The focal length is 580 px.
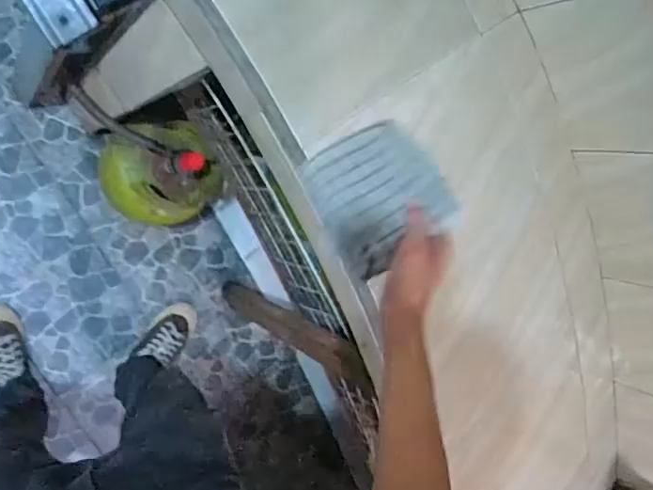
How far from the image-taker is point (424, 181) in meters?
0.55

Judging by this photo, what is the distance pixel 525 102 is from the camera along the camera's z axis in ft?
2.98

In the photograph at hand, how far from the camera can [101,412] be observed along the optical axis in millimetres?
1322

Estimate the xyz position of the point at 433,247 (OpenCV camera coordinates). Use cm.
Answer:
(10.4, 0.0, 54.6)

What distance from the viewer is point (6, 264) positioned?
1.19 metres

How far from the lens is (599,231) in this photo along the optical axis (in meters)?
1.07

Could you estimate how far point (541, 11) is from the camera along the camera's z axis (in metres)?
0.94

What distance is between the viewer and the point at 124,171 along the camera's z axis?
3.900 feet

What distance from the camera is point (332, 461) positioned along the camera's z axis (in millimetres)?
1742

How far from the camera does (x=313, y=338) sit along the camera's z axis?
1.16 meters

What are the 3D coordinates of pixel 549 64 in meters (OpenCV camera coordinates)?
(0.423, -0.320, 0.946)

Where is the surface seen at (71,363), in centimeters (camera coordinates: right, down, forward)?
(-62.2, 28.9, 129.2)
